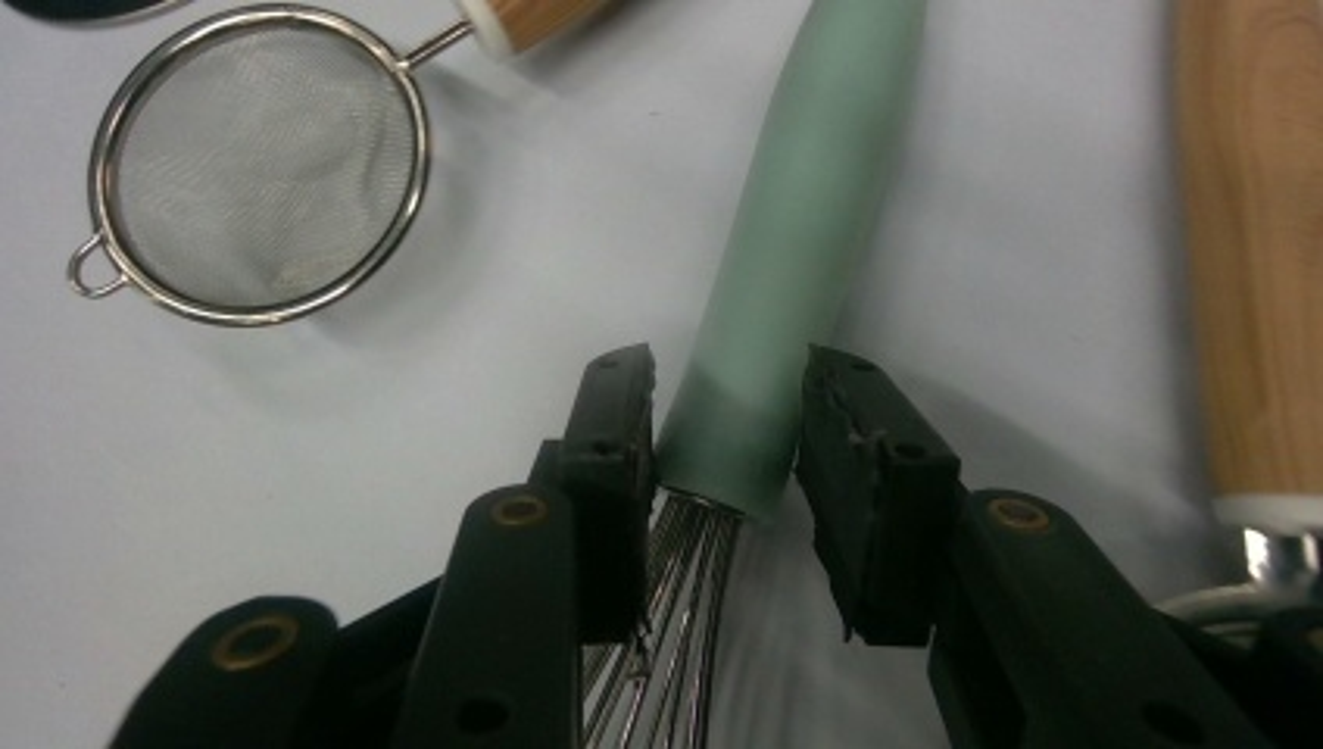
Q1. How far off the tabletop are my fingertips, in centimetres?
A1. Approximately 2.0 centimeters

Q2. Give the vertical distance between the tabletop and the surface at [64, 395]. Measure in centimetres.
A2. Approximately 0.0 centimeters

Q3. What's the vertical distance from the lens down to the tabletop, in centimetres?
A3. Approximately 13.0 centimeters

